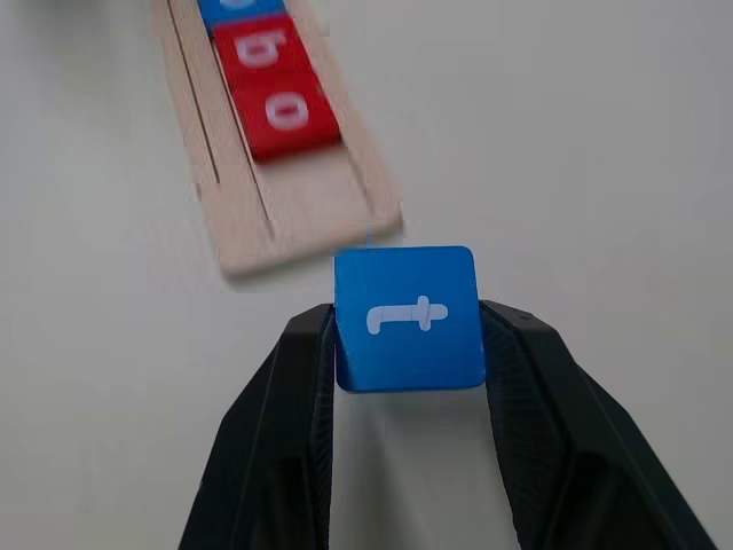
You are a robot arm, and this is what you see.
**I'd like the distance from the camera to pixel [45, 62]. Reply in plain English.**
About 7.0 inches from the camera.

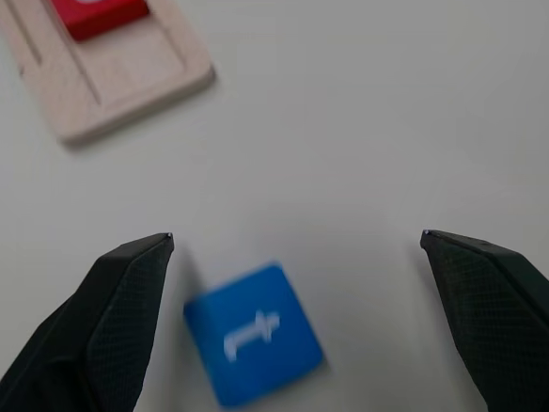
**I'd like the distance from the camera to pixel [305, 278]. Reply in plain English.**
About 4.7 inches from the camera.

